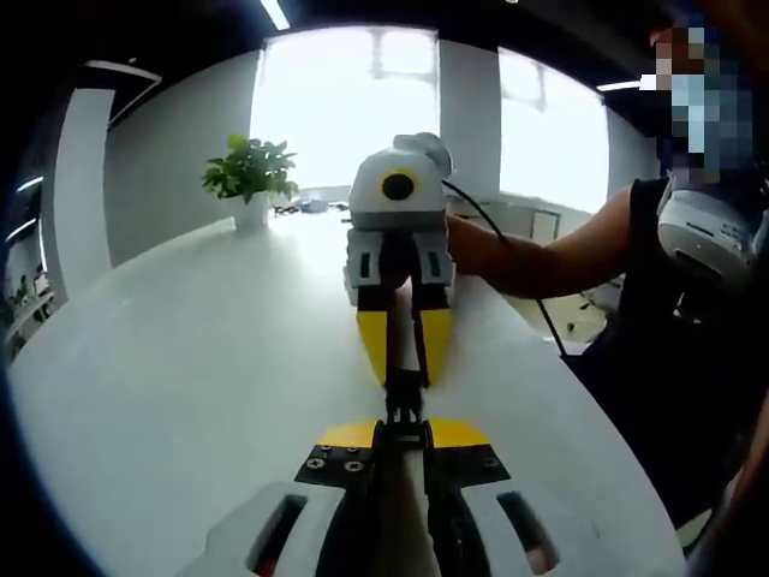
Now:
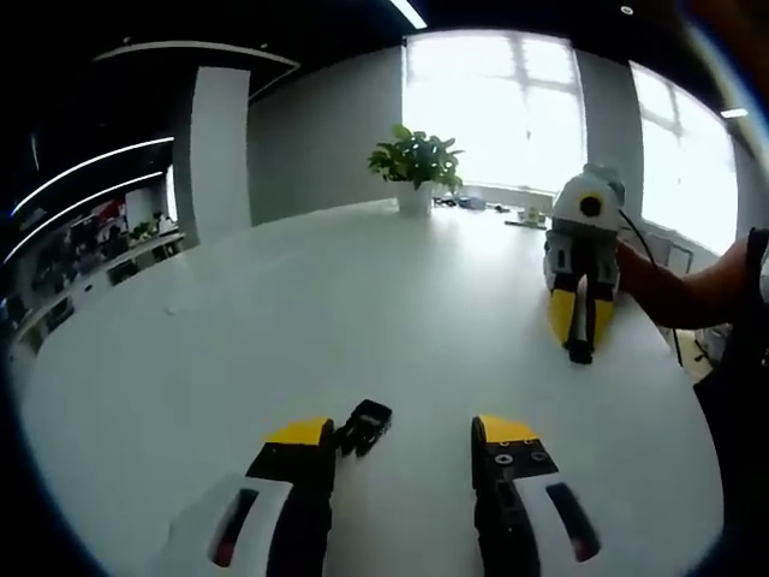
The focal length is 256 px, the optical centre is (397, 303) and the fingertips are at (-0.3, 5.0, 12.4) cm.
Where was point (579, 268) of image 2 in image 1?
[393, 273]
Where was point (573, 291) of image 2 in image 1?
[385, 308]
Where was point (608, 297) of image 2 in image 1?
[439, 302]
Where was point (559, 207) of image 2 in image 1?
[355, 197]
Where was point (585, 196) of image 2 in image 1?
[388, 175]
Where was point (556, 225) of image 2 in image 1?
[356, 221]
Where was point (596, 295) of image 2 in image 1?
[422, 303]
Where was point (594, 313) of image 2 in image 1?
[421, 330]
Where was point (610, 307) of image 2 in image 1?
[447, 313]
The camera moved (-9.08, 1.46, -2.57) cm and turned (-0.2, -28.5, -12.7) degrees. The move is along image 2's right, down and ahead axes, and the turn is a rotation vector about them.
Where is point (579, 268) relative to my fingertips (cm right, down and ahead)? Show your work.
Match in image 1: (393, 273)
Lens distortion: too large to triangulate
Estimated depth ≈ 20.3 cm
Right of the camera ≈ 18.0 cm
Down from the camera ≈ -3.4 cm
From the fingertips = (right, down, depth) - fingertips = (18.0, -3.4, 20.3) - (-0.3, 5.0, 12.4) = (18.3, -8.4, 7.9) cm
If I closed now, would that point be between the fingertips? no
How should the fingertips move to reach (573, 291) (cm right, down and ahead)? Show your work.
Match in image 1: (385, 308)
Lens distortion: too large to triangulate
Estimated depth ≈ 19.2 cm
Right of the camera ≈ 16.1 cm
Down from the camera ≈ -1.1 cm
From the fingertips = (right, down, depth) - fingertips = (16.1, -1.1, 19.2) - (-0.3, 5.0, 12.4) = (16.4, -6.1, 6.8) cm
If I closed now, would that point be between the fingertips? no
